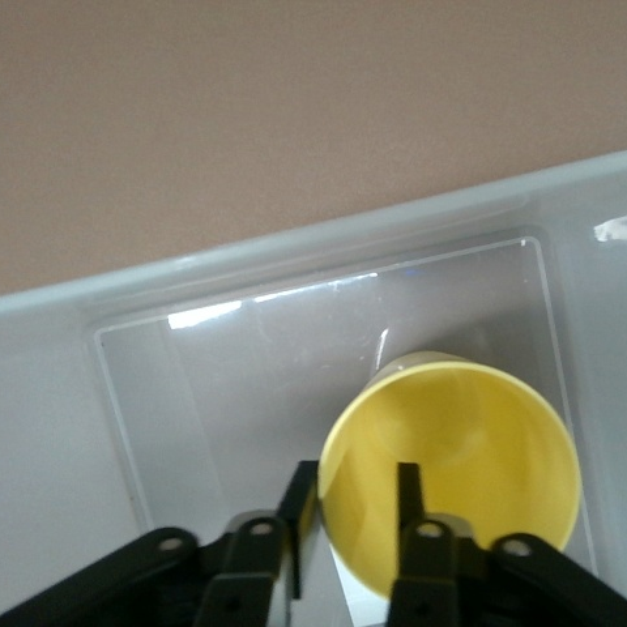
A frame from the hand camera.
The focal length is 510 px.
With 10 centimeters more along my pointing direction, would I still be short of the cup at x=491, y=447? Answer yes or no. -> No.
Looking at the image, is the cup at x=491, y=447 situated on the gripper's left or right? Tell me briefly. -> Measured against the claw, the cup at x=491, y=447 lies right.
